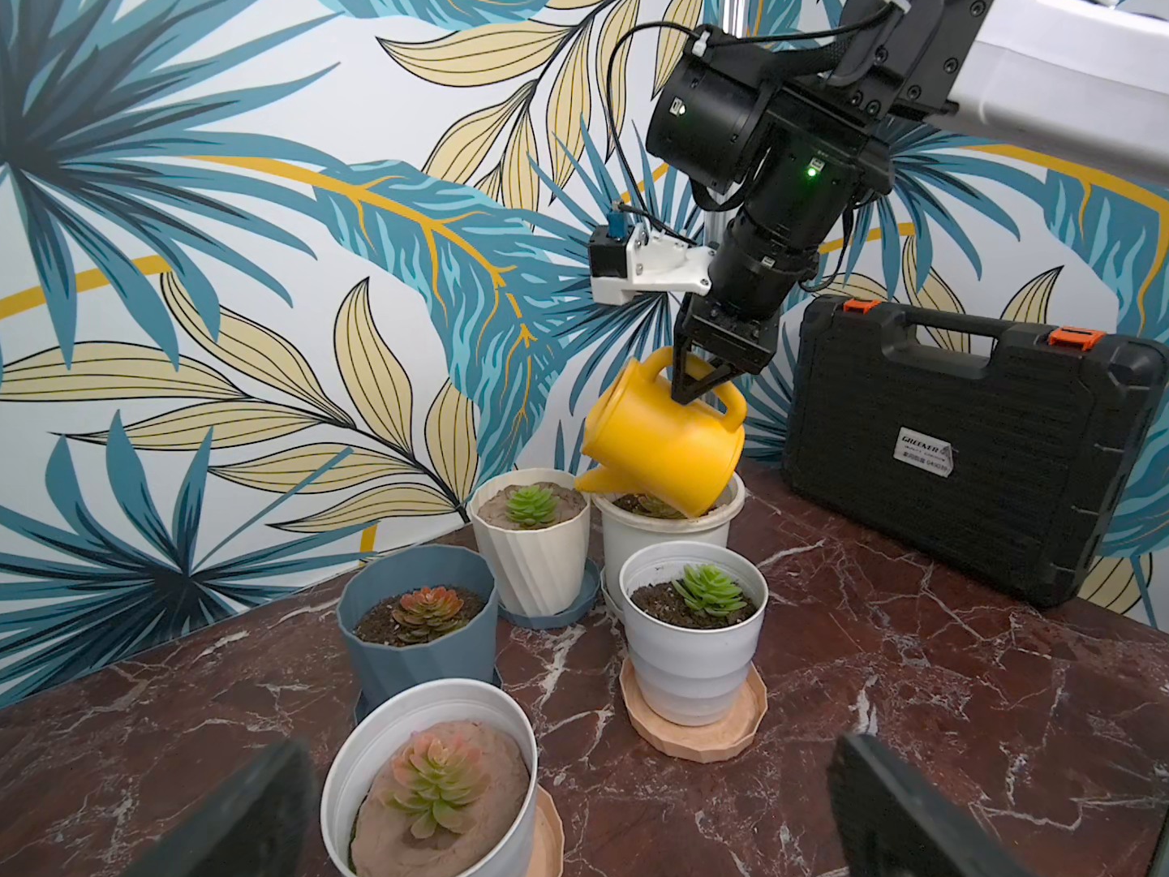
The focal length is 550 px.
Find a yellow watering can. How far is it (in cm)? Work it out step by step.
Location: (664, 449)
Endpoints: (592, 411), (743, 446)
Size in the image = √((743 - 592)² + (446 - 411)²) = 155 px
True size ≈ 13.1 cm
Depth = focal length × true size / size in the image = 550 × 13.1 / 155 = 46.5 cm
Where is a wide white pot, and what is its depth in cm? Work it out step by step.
Location: (632, 530)
Endpoints: (603, 546), (728, 526)
Size in the image = √((728 - 603)² + (546 - 526)²) = 127 px
True size ≈ 13.2 cm
Depth = focal length × true size / size in the image = 550 × 13.2 / 127 = 57.2 cm
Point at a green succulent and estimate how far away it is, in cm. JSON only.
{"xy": [708, 591], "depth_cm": 48.6}
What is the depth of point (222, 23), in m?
0.520
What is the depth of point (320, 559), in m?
0.722
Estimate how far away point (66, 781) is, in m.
0.466
